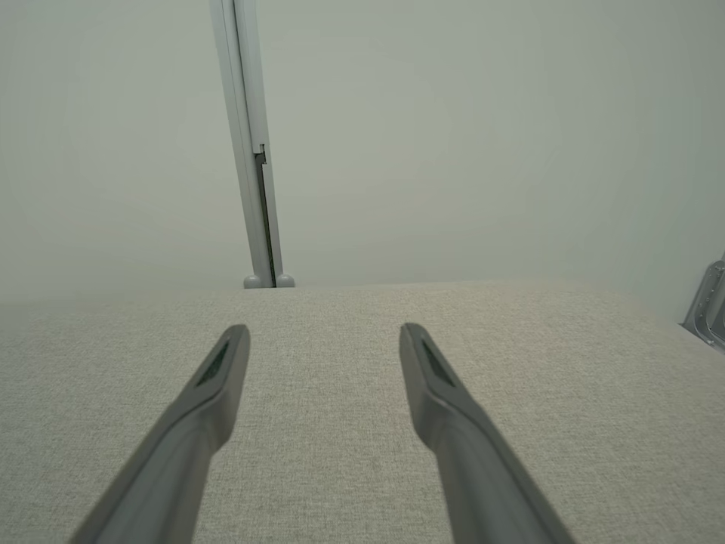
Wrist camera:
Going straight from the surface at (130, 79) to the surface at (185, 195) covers 8.4 inches.
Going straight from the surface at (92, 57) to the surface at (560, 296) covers 31.1 inches.
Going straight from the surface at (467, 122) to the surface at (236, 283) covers 21.3 inches.
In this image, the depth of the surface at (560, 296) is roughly 17.4 inches.
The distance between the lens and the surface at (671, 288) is 33.7 inches.
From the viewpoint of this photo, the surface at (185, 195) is 27.0 inches away.
